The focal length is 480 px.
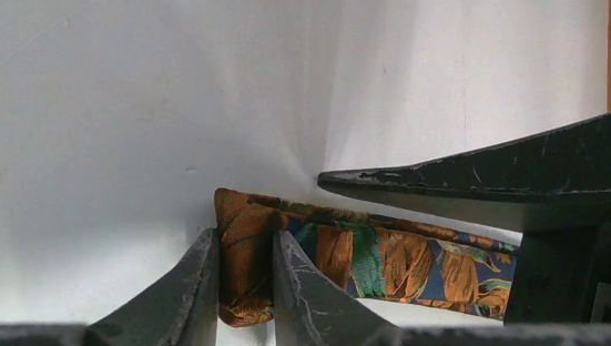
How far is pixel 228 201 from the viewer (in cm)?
15.1

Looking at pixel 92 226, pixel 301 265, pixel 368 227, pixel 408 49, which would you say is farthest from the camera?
pixel 408 49

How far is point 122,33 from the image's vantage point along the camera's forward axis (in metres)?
0.131

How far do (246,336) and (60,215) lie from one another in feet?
0.279

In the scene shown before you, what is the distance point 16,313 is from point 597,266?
160mm

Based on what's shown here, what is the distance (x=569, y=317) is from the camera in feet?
0.477

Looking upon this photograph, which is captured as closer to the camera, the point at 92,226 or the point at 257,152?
the point at 92,226

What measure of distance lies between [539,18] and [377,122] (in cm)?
17.0

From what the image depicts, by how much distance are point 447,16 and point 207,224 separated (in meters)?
0.164

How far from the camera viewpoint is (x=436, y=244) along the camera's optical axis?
0.763ft

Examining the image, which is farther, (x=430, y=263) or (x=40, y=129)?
(x=430, y=263)

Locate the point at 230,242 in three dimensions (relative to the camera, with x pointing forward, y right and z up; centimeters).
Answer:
(14.7, -2.4, -2.2)

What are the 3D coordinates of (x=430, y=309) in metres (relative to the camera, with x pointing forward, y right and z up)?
(0.253, 0.064, -0.071)

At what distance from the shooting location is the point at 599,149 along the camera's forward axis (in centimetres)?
11.8

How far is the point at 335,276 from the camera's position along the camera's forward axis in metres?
0.182

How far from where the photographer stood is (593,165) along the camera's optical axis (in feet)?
0.388

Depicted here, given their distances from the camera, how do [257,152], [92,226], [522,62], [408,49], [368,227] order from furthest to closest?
[522,62], [408,49], [368,227], [257,152], [92,226]

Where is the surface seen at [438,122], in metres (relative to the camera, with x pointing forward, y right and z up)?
(0.250, 0.066, 0.025)

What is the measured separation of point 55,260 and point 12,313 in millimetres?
17

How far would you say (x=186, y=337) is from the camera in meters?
0.081

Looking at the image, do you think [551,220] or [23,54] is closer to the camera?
[23,54]

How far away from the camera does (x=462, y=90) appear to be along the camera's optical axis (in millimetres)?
263
